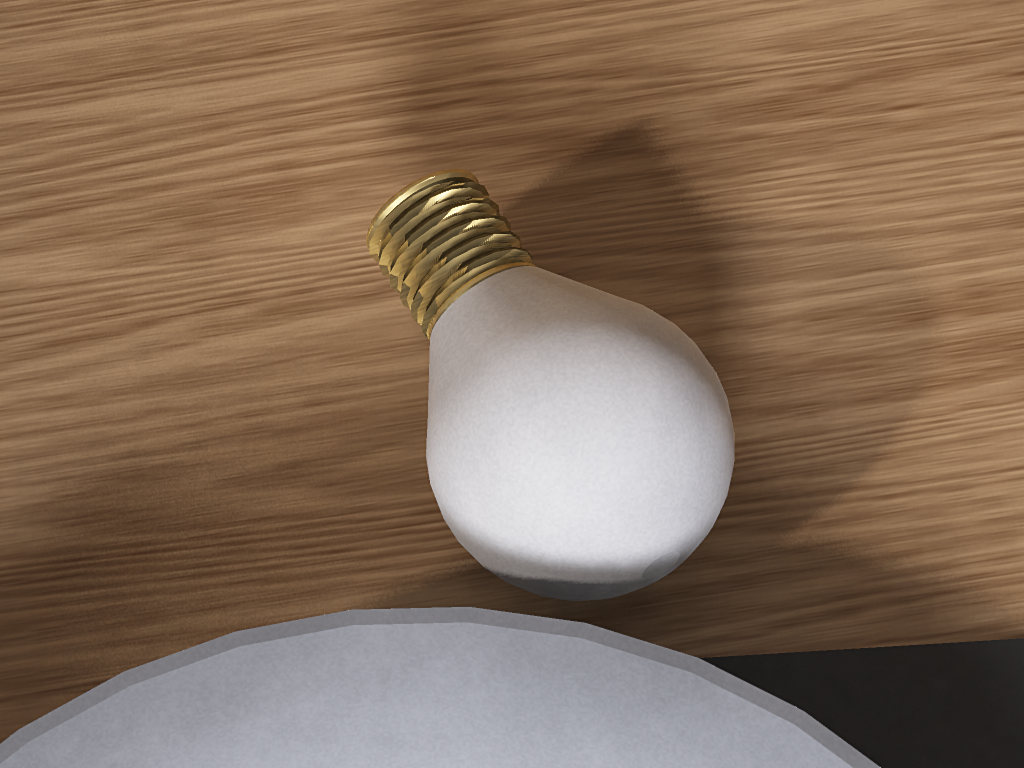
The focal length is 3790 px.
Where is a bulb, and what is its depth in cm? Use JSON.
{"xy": [552, 404], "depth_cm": 67.8}
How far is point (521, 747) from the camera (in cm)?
68.4
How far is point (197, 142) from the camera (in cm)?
77.2
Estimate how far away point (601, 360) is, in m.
0.682
